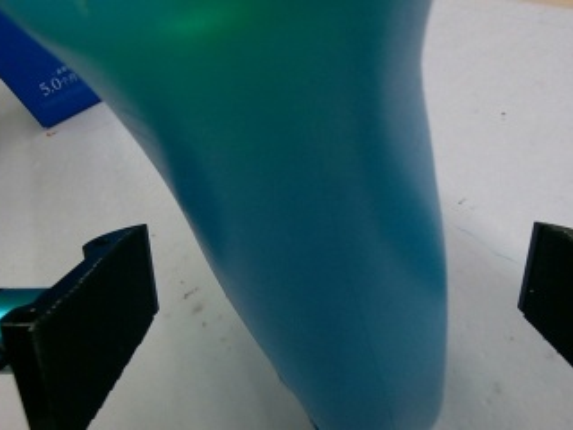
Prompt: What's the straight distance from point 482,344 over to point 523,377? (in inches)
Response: 0.6 inches

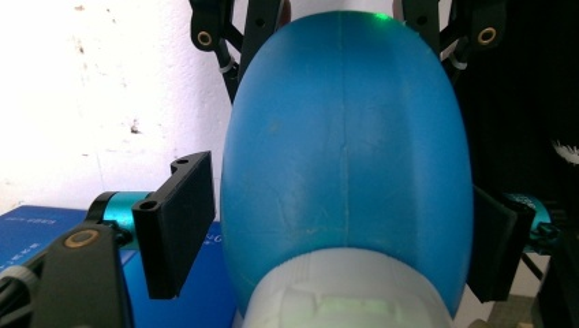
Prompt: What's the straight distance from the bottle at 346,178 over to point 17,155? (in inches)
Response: 13.8 inches

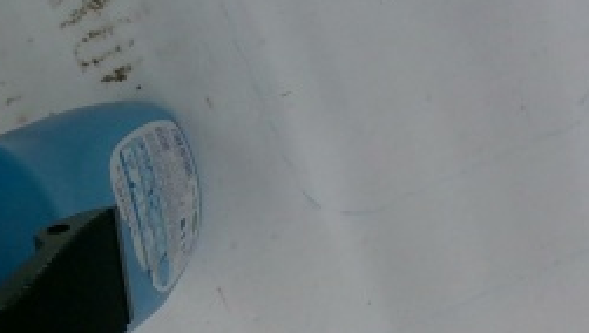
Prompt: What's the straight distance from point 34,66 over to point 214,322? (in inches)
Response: 6.5 inches

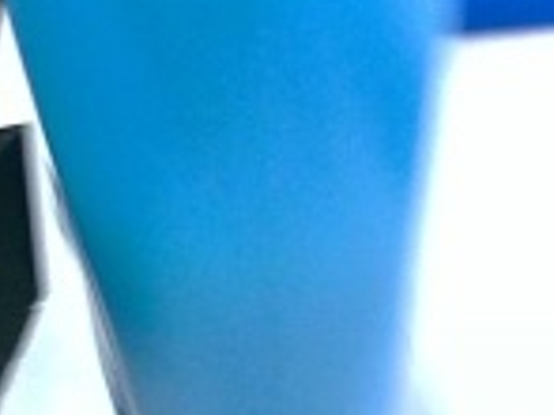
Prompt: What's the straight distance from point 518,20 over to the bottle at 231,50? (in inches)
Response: 8.6 inches

